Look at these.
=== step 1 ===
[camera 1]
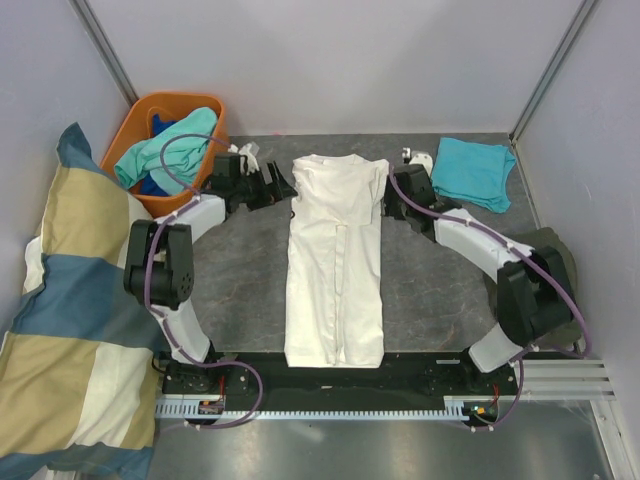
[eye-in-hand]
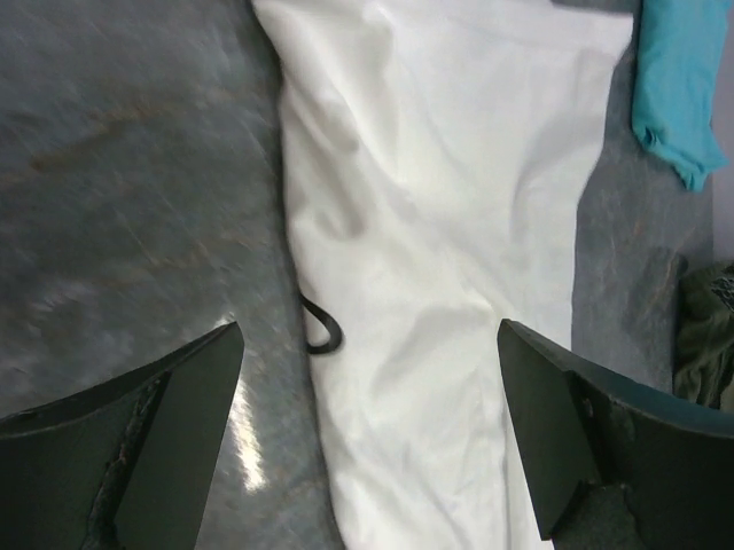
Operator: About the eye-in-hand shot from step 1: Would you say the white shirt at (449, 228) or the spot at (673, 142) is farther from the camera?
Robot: The spot at (673, 142)
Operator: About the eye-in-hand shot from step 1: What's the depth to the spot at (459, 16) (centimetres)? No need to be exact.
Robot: 28 cm
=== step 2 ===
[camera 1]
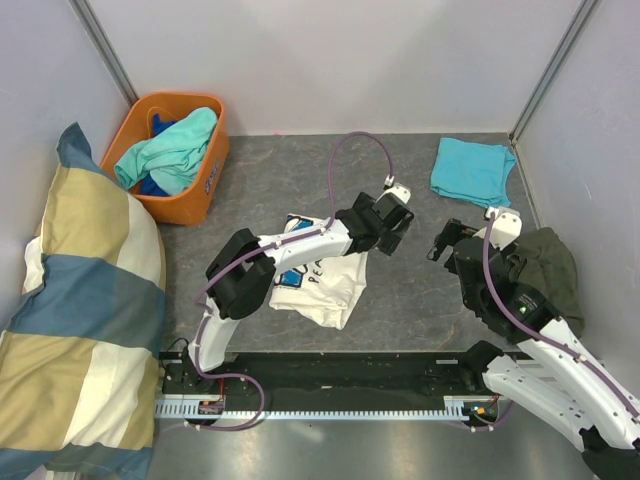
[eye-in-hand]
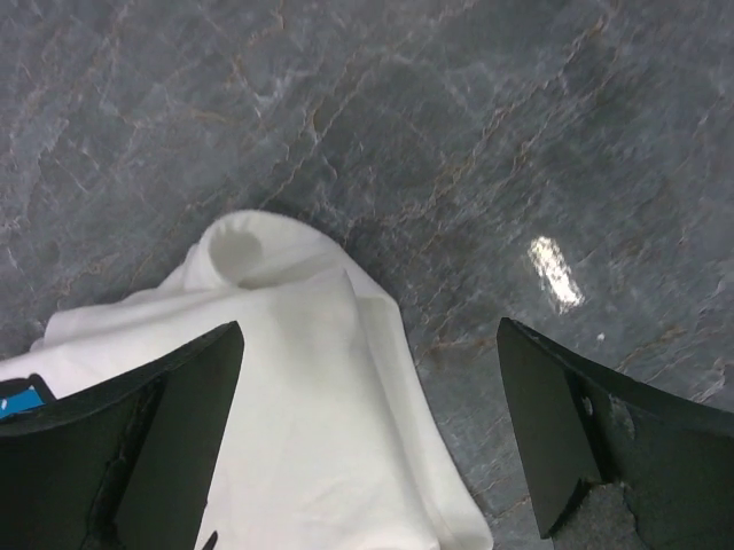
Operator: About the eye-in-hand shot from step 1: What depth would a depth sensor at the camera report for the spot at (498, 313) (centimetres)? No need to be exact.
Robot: 32 cm
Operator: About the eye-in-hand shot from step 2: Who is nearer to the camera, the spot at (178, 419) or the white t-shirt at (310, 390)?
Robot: The spot at (178, 419)
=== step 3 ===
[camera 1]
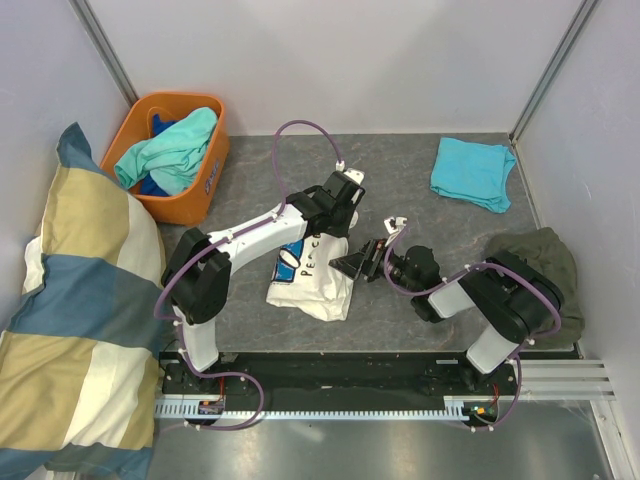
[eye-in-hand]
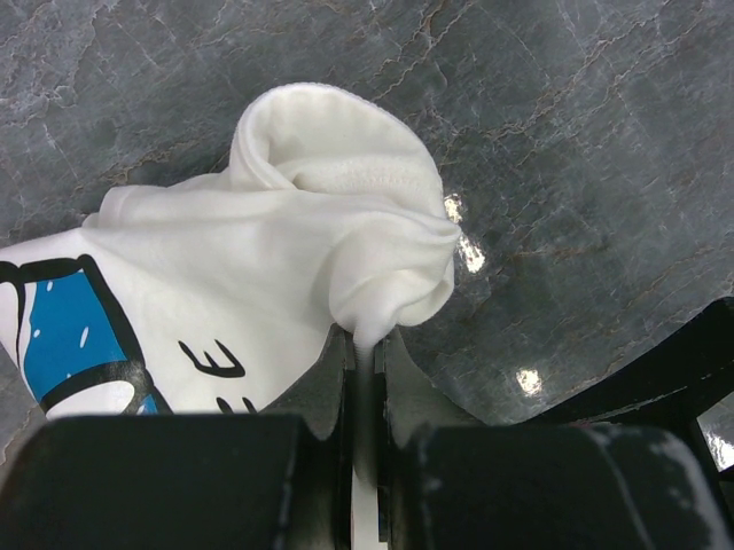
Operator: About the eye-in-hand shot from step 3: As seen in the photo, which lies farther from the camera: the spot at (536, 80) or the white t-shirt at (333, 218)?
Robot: The spot at (536, 80)
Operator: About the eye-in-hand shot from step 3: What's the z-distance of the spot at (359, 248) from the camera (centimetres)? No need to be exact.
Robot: 14 cm
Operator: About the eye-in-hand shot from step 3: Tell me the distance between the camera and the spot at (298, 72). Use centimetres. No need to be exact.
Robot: 22 cm
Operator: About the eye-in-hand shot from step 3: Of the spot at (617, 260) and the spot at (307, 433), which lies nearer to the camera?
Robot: The spot at (307, 433)
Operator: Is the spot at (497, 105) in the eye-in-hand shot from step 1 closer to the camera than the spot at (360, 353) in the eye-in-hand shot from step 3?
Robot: No
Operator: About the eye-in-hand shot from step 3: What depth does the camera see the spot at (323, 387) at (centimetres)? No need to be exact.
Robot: 9 cm
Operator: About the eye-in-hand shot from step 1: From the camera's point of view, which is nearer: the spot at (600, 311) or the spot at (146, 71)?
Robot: The spot at (146, 71)
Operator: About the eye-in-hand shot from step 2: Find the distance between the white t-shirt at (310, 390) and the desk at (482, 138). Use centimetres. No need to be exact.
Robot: 13 cm
